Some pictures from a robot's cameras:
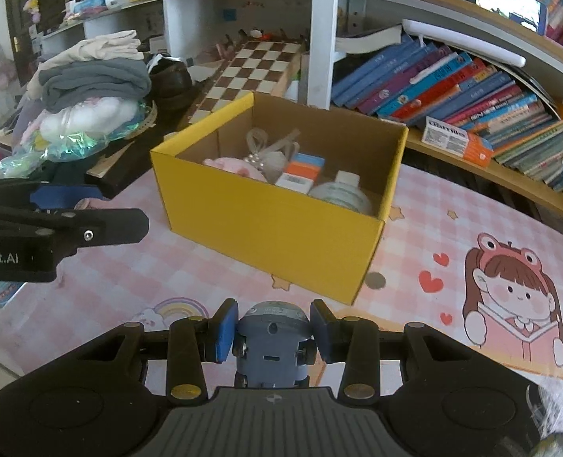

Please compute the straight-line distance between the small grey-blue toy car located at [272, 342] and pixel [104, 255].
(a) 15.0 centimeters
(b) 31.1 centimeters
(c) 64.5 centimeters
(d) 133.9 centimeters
b
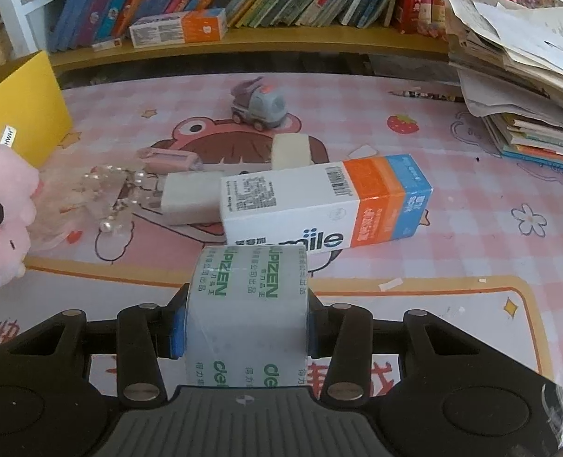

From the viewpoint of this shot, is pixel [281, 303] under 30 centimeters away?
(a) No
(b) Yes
b
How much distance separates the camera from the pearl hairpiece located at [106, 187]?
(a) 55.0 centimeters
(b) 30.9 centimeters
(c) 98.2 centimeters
b
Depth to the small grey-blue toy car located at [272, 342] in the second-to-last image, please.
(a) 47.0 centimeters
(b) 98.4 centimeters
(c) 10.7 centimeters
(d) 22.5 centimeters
c
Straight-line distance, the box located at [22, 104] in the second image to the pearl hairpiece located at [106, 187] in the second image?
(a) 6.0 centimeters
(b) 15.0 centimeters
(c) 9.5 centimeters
b
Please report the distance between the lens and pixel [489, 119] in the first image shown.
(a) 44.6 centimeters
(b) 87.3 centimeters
a
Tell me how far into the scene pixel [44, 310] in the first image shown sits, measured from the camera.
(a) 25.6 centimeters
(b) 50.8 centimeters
a
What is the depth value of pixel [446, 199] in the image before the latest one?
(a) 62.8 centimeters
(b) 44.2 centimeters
b
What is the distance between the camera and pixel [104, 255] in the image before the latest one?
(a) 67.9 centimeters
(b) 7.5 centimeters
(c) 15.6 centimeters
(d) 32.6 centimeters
d
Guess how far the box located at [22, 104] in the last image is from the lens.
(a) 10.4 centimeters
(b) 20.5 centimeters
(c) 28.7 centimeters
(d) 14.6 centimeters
c
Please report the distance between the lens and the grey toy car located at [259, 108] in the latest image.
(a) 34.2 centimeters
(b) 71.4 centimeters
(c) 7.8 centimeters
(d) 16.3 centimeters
a
